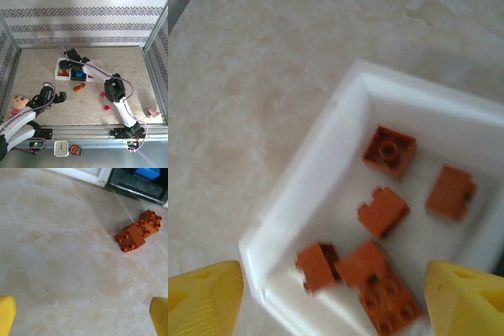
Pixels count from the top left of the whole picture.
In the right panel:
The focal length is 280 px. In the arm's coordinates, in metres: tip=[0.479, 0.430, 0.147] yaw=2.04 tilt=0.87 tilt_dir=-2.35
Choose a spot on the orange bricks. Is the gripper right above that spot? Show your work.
Orange bricks: pixel (388, 150)
Going straight down, the gripper lands at: (387, 275)
Error right in the picture ≈ 0.008 m
Error up in the picture ≈ 0.091 m
Picture right, in the arm's axes = (cos(yaw), sin(yaw)) = (cos(2.04), sin(2.04)) = (-0.452, 0.892)
Picture up, in the arm's axes = (-sin(yaw), cos(yaw)) = (-0.892, -0.452)
Move = error right · picture right + error up · picture up = 0.008 · (-0.452, 0.892) + 0.091 · (-0.892, -0.452) = (-0.085, -0.034) m
Goal = tip + move = (0.479, 0.430) + (-0.085, -0.034) = (0.394, 0.396) m
Distance to move = √((-0.085)² + (-0.034)²) = 0.092 m
Lined up (within 0.02 m)? 0.092 ≥ 0.02, so no
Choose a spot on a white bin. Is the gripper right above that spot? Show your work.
White bin: pixel (291, 183)
Going straight down, the gripper lands at: (387, 275)
Error right in the picture ≈ -0.045 m
Error up in the picture ≈ 0.053 m
Picture right, in the arm's axes = (cos(yaw), sin(yaw)) = (cos(2.04), sin(2.04)) = (-0.452, 0.892)
Picture up, in the arm's axes = (-sin(yaw), cos(yaw)) = (-0.892, -0.452)
Move = error right · picture right + error up · picture up = -0.045 · (-0.452, 0.892) + 0.053 · (-0.892, -0.452) = (-0.027, -0.064) m
Goal = tip + move = (0.479, 0.430) + (-0.027, -0.064) = (0.452, 0.366) m
Distance to move = √((-0.027)² + (-0.064)²) = 0.069 m
Lined up (within 0.02 m)? 0.069 ≥ 0.02, so no
